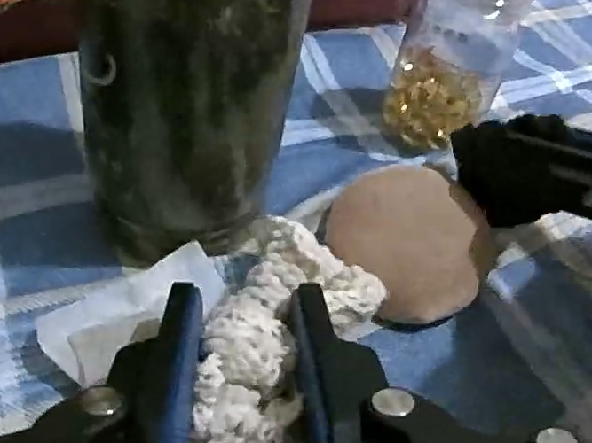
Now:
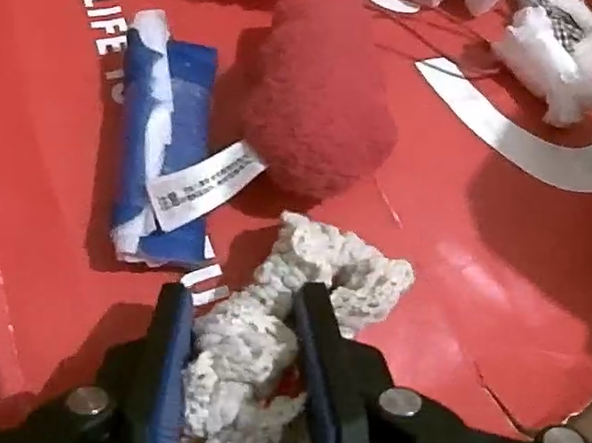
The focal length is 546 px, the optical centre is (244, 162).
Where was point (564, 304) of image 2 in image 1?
hidden
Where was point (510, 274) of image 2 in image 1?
hidden
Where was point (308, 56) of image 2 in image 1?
out of view
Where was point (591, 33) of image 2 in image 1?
out of view
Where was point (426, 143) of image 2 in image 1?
out of view
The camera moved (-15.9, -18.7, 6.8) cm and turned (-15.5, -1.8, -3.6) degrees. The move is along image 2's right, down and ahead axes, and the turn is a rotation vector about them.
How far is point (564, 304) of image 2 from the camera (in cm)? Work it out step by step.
Match in image 1: hidden, so can't triangulate
Estimated depth: about 15.5 cm
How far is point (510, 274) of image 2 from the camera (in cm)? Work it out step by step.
Match in image 1: hidden, so can't triangulate
Estimated depth: about 15.8 cm
